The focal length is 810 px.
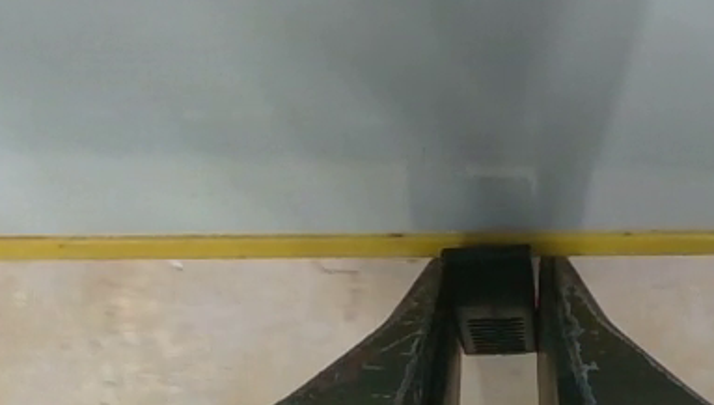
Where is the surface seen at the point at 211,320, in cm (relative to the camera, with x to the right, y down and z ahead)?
(-2.7, 2.2, 16.6)

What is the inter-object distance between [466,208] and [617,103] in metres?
0.037

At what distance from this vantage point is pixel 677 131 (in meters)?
0.111

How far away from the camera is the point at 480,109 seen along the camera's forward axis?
0.369 feet

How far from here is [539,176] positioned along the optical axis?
0.126m

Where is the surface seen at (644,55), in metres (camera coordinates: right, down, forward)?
(0.037, -0.019, 0.098)

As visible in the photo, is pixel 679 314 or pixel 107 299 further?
pixel 107 299

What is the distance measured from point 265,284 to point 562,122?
0.073 m

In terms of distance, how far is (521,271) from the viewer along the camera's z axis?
136mm

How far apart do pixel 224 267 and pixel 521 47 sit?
0.276ft

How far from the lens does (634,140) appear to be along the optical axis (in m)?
0.115

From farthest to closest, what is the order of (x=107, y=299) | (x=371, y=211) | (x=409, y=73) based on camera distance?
(x=107, y=299)
(x=371, y=211)
(x=409, y=73)

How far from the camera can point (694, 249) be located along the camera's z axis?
14.2 cm

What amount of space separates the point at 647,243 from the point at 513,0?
0.066 metres

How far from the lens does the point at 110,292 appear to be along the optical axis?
0.556 ft

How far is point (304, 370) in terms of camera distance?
0.535 feet

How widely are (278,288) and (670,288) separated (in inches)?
2.95

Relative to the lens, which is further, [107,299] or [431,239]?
[107,299]

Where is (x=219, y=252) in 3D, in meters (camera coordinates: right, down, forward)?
(-0.025, 0.009, 0.160)

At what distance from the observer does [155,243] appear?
0.159 meters

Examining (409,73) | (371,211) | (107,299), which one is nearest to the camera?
(409,73)
